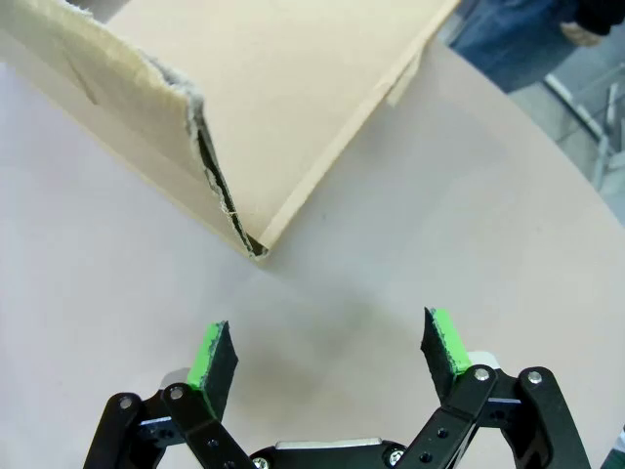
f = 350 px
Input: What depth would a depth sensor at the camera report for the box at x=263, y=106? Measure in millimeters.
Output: 256mm.
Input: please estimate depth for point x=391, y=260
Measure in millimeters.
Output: 259mm.
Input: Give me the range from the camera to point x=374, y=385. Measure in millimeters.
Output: 249mm.
